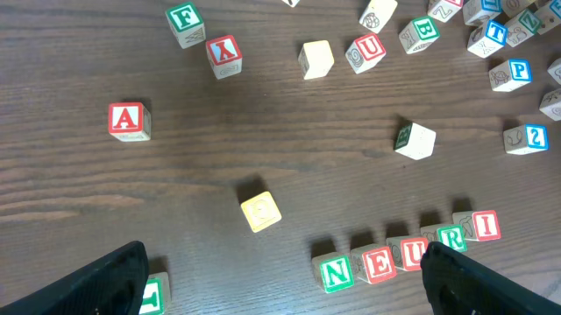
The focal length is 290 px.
Quick check: the pale cube seen at (x=417, y=136) or the yellow-faced cube seen at (x=261, y=213), which is closer to the claw? Answer in JSON.
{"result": "yellow-faced cube"}
